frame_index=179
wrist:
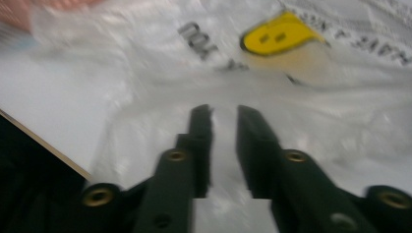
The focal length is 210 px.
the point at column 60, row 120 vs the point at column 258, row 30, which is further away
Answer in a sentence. The point at column 258, row 30 is further away.
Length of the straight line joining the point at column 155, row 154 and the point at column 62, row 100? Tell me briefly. About 12.9 cm, straight-line.
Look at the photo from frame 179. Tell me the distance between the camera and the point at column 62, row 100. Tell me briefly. Around 22.3 cm.
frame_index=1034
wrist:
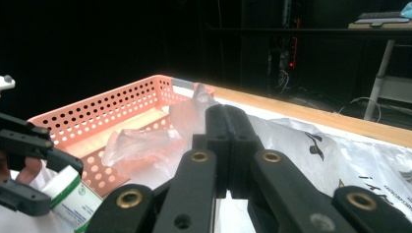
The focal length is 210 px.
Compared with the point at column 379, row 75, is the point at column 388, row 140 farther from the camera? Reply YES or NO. NO
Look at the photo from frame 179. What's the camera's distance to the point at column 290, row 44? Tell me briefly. Roughly 24.1 cm.
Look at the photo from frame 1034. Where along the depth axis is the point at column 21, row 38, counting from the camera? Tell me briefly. Close to 84.9 cm.
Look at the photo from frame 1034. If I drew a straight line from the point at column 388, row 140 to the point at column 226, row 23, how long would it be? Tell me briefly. Somewhere around 124.0 cm.
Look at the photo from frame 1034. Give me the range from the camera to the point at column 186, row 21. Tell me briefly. Maybe 139.3 cm.
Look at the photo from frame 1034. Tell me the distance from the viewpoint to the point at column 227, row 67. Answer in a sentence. I'd say 155.2 cm.
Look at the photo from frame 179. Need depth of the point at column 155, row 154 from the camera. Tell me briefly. Depth: 17.6 cm.
